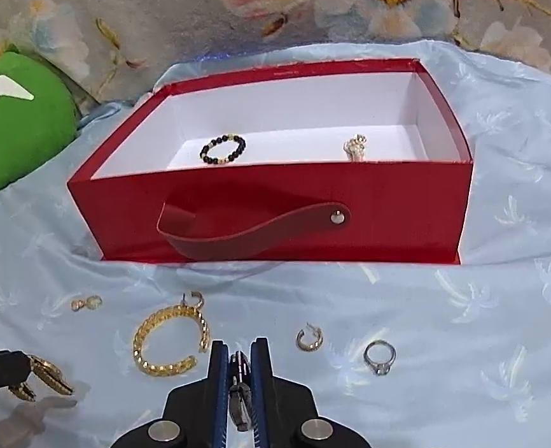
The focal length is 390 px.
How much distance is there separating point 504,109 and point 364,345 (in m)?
0.38

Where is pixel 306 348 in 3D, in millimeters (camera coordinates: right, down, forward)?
(22, 81, 252)

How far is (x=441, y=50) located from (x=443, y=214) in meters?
0.39

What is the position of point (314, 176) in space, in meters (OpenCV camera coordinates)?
(0.027, -0.032, 0.265)

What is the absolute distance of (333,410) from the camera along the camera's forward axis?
21.3 centimetres

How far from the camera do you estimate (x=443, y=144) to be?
1.086 ft

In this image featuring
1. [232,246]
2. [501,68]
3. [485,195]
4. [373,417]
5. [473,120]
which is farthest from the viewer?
[501,68]

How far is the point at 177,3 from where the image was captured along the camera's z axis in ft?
1.84

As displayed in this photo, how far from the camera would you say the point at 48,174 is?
55.2 centimetres

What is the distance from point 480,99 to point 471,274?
11.54 inches

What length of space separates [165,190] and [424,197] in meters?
0.19

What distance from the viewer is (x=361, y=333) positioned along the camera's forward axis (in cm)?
25.4

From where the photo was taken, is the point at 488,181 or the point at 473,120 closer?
the point at 488,181

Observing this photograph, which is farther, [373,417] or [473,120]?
[473,120]

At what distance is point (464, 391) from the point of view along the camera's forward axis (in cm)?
20.5

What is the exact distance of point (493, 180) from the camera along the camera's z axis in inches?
14.40

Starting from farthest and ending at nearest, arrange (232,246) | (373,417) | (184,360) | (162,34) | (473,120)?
(162,34), (473,120), (232,246), (184,360), (373,417)

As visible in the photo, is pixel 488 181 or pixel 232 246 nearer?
pixel 232 246

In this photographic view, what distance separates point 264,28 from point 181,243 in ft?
1.50

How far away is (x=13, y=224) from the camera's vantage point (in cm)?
46.1

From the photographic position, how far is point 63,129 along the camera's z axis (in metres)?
0.65

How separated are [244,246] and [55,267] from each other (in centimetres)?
22.9

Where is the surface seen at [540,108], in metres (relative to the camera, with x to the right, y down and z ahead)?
(0.361, -0.162, 0.431)
